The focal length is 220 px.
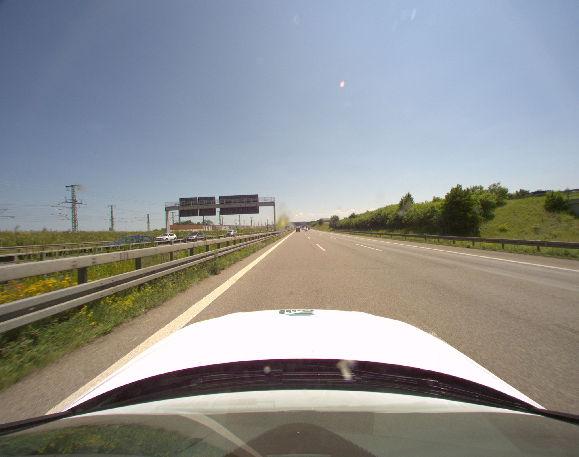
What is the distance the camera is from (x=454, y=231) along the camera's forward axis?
3181 centimetres

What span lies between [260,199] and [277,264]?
131ft

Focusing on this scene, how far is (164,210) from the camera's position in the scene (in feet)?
159

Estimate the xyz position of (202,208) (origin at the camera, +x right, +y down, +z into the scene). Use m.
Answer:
(-20.30, -4.12, 48.20)

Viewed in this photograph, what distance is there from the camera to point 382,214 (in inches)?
2206

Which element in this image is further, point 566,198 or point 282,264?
point 566,198

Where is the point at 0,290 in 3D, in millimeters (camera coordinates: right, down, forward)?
(-5080, 1089, 3752)

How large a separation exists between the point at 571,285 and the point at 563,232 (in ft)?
104

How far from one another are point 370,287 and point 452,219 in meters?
33.5

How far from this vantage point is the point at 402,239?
25607mm

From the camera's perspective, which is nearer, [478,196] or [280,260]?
[280,260]

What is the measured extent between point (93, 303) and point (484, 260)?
13.6m

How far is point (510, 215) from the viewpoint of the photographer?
3096 centimetres

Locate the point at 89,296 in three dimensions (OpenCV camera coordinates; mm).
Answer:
(-3224, 1078, 3427)

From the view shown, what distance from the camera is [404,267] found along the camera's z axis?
27.0 feet

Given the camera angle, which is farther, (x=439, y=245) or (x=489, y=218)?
(x=489, y=218)

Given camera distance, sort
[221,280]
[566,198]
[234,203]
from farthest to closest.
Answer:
[234,203] → [566,198] → [221,280]

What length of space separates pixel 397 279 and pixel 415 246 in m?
13.3

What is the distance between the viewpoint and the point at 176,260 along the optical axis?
642 cm

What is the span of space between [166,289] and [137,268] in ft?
2.98

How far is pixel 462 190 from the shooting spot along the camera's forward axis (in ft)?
98.7

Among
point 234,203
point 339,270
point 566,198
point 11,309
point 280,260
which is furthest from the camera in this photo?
point 234,203

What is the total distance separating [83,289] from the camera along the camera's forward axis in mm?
3352
